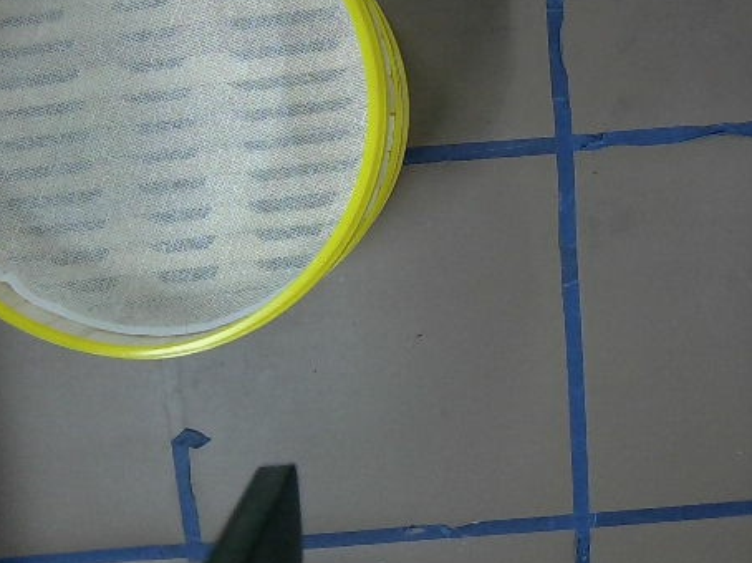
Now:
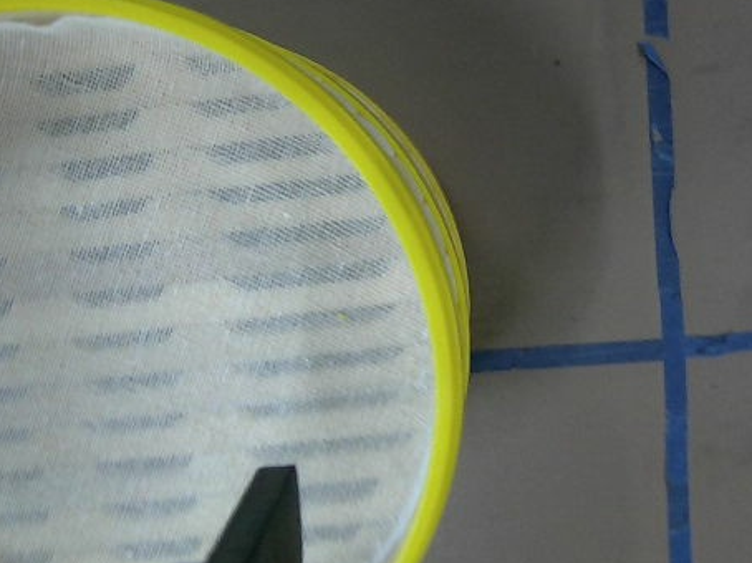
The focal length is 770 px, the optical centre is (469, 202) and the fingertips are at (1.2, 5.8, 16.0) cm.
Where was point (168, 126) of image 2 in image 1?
out of view
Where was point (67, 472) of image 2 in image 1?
[118, 191]
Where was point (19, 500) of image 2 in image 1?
[85, 212]
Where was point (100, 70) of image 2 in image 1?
out of view
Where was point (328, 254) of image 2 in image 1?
[299, 32]
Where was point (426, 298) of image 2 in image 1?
[366, 62]
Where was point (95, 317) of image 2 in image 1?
[138, 79]
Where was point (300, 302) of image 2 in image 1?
[280, 67]
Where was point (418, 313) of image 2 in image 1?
[361, 73]
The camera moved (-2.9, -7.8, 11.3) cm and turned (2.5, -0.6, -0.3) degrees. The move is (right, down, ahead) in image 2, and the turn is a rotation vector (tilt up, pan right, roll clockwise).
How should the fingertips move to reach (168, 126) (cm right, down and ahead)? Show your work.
Match in image 1: out of view, so can't triangulate
Depth by eye ~ 23.6 cm
Right of the camera = (x - centre x) * depth / focal length = (168 - 469) * 23.6 / 770 = -9.2 cm
Down from the camera = (y - centre y) * depth / focal length = (126 - 202) * 23.6 / 770 = -2.3 cm
Offset = (right, down, depth) - fingertips = (-9.2, -2.3, 23.6) - (1.2, 5.8, 16.0) = (-10.4, -8.1, 7.6) cm
Between the fingers? no
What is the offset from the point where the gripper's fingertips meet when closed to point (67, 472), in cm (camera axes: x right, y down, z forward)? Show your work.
Match in image 1: (118, 191)
Lens distortion: small
With the camera's turn undone = (118, 191) rotated by (-2.5, 0.6, 0.3) degrees = (128, 223)
Disparity in y = 223 - 472 = -249 px
Pixels from centre = 223 - 202 = 21 px
Depth = (focal length * move down - pixels from centre * move ahead) / disparity = (770 * (-7.8) - 21 * 11.3) / (-249) = (-6006 - 237.3) / (-249) = -6243.3 / (-249) = 25.1 cm
Right of the camera = (x - centre x) * depth / focal length = (67 - 469) * 25.1 / 770 = -13.1 cm
Down from the camera = (y - centre y) * depth / focal length = (472 - 202) * 25.1 / 770 = 8.8 cm
Offset = (right, down, depth) - fingertips = (-13.1, 8.8, 25.1) - (1.2, 5.8, 16.0) = (-14.3, 3.0, 9.1) cm
Between the fingers? no
